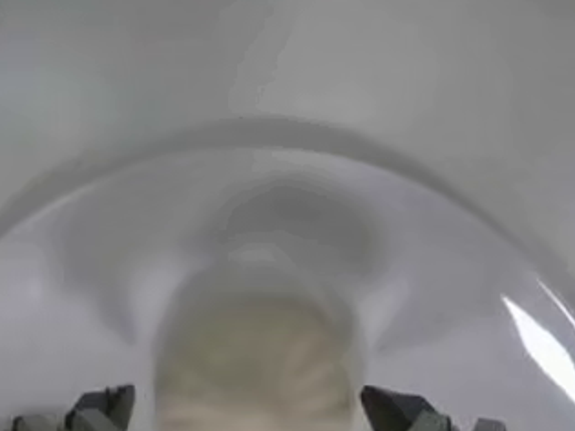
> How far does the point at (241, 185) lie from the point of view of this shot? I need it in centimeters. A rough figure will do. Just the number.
25
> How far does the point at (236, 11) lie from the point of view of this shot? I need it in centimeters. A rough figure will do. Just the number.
29
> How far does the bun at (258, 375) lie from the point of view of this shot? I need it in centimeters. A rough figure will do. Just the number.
25
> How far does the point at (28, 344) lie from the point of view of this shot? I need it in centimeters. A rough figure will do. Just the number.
23
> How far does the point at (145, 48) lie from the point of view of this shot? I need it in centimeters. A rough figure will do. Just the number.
28
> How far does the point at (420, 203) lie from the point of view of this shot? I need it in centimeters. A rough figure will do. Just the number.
25
